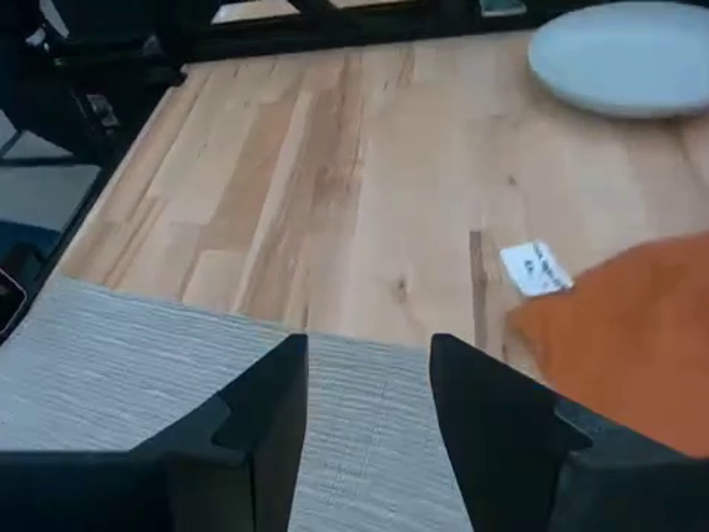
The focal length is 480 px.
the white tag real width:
3.7 cm
